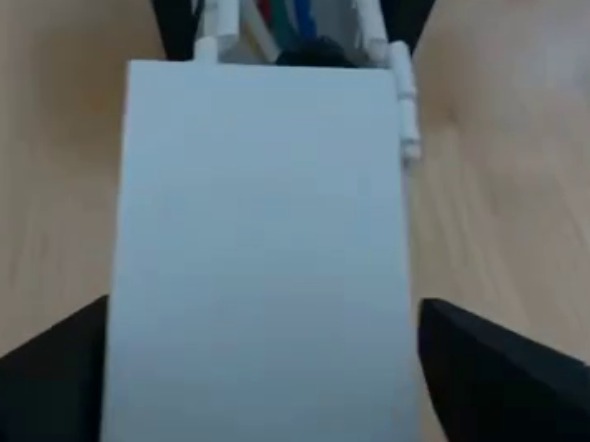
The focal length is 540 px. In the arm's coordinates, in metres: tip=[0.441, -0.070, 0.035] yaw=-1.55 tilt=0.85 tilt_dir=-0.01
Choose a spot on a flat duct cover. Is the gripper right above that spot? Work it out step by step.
Flat duct cover: at (260, 276)
Going straight down, the gripper lands at: (269, 321)
Error right in the picture ≈ -0.005 m
Error up in the picture ≈ -0.003 m
Picture right, in the arm's axes = (cos(yaw), sin(yaw)) = (cos(-1.55), sin(-1.55)) = (0.021, -1.000)
Picture up, in the arm's axes = (-sin(yaw), cos(yaw)) = (1.000, 0.021)
Move = error right × picture right + error up × picture up = -0.005 × (0.021, -1.000) + (-0.003) × (1.000, 0.021) = (-0.003, 0.005) m
Goal = tip + move = (0.441, -0.070) + (-0.003, 0.005) = (0.438, -0.065) m
Distance to move = √((-0.003)² + 0.005²) = 0.006 m
Lined up (within 0.02 m)? 0.006 < 0.02, so yes
